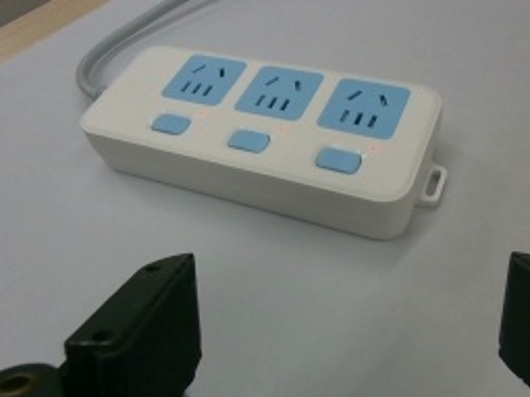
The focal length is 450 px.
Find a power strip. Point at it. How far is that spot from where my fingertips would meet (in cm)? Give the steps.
Where the fingertips would meet: at (354, 279), depth ≈ 11.4 cm
Power strip: at (298, 140), depth ≈ 19.6 cm
Forward = object depth - fingertip depth = 19.6 - 11.4 = 8.2 cm
Right of the fingertips ≈ -1.7 cm
Down from the fingertips ≈ -5.5 cm
Distance = √(forward² + right² + down²) = √(8.2² + (-1.7)² + (-5.5)²) = 10.0 cm
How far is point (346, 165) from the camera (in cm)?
18.6
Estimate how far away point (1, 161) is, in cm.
25.5
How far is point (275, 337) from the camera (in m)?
0.180
